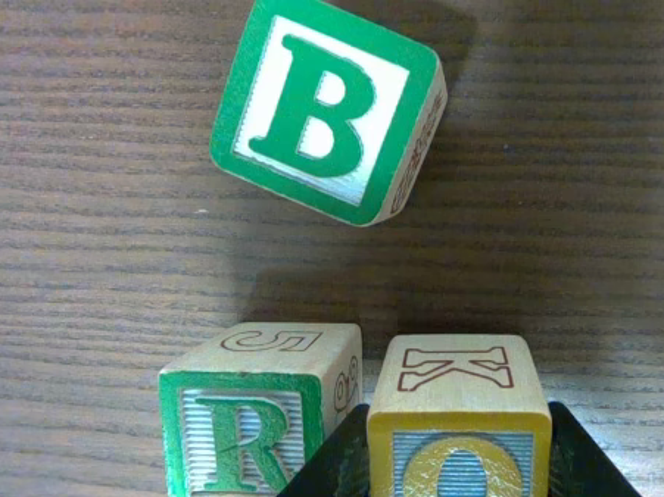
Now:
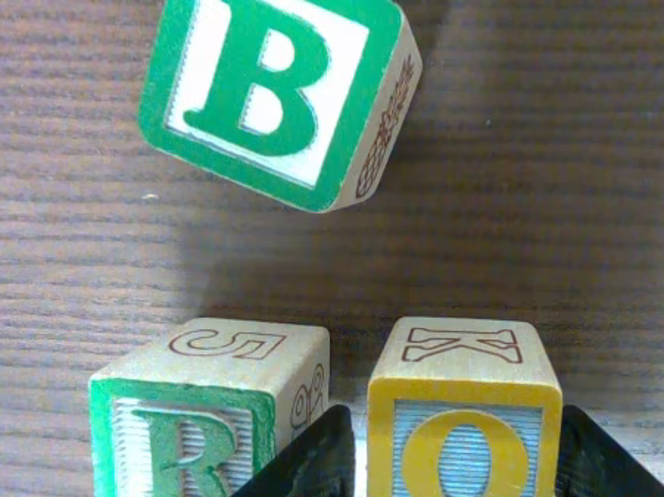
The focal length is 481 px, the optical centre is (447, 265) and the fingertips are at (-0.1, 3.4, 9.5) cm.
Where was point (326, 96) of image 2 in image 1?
[371, 127]
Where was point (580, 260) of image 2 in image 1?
[587, 270]
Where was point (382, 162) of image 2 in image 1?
[411, 181]
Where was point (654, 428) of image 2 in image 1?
[657, 426]
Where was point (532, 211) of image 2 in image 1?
[544, 225]
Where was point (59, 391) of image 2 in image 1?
[113, 388]
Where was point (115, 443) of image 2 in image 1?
[182, 430]
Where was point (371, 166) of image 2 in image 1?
[404, 186]
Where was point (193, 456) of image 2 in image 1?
[251, 438]
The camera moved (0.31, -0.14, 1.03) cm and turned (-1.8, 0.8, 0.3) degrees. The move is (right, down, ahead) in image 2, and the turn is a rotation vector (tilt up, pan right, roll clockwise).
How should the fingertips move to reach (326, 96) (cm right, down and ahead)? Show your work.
In image 1: (371, 127)
Lens distortion: small
With the camera's turn undone = (371, 127) rotated by (1.8, -0.8, -0.3) degrees = (363, 111)
Parallax in x = 363 - 326 = 37 px
Pixels from centre = 363 - 447 = -84 px
Depth = (focal length * move right - pixels from centre * move ahead) / parallax = (481 * 0.31 - (-84) * 1.03) / 37 = (149.11 - (-86.52)) / 37 = 235.63 / 37 = 6.4 cm
Right of the camera = (x - centre x) * depth / focal length = (326 - 447) * 6.4 / 481 = -1.6 cm
Down from the camera = (y - centre y) * depth / focal length = (96 - 265) * 6.4 / 481 = -2.2 cm
From the fingertips = (right, down, depth) - fingertips = (-1.6, -2.2, 6.4) - (-0.1, 3.4, 9.5) = (-1.5, -5.6, -3.1) cm
Would the fingertips close on that exact spot? no
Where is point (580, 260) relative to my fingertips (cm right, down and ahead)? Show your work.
In image 1: (587, 270)
Lens distortion: small
With the camera's turn undone = (587, 270) rotated by (1.8, -0.8, -0.3) degrees = (580, 254)
Parallax in y = 254 - 260 = -6 px, too small to triangulate
Depth ≈ 9.7 cm
Right of the camera = (x - centre x) * depth / focal length = (580 - 447) * 9.7 / 481 = 2.7 cm
Down from the camera = (y - centre y) * depth / focal length = (260 - 265) * 9.7 / 481 = -0.1 cm
From the fingertips = (right, down, depth) - fingertips = (2.7, -0.1, 9.7) - (-0.1, 3.4, 9.5) = (2.8, -3.5, 0.2) cm
Would the fingertips close on that exact spot? no
